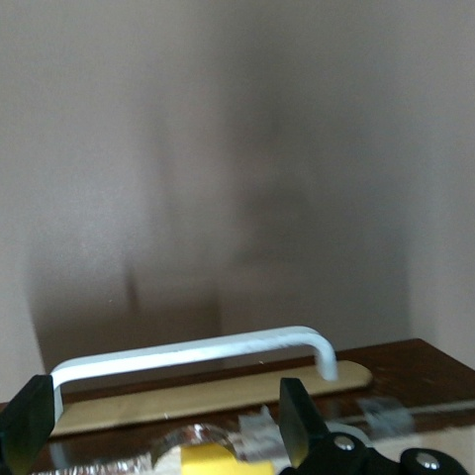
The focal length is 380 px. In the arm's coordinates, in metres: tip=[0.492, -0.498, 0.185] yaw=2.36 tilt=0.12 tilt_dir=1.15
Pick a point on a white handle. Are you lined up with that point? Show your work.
White handle: pixel (264, 340)
Where the gripper would land: (172, 268)
Error right in the image ~ 0.053 m
Error up in the image ~ -0.004 m
Image right, in the arm's axes = (cos(yaw), sin(yaw)) = (cos(2.36), sin(2.36)) = (-0.710, 0.704)
Image up, in the arm's axes = (-sin(yaw), cos(yaw)) = (-0.704, -0.710)
Move = error right * image right + error up * image up = 0.053 * (-0.710, 0.704) + (-0.004) * (-0.704, -0.710) = (-0.035, 0.040) m
New position = tip + move = (0.492, -0.498) + (-0.035, 0.040) = (0.457, -0.458) m
Distance to move = sqrt((-0.035)**2 + 0.040**2) = 0.053 m
Lined up (within 0.02 m)? 0.053 >= 0.02, so no
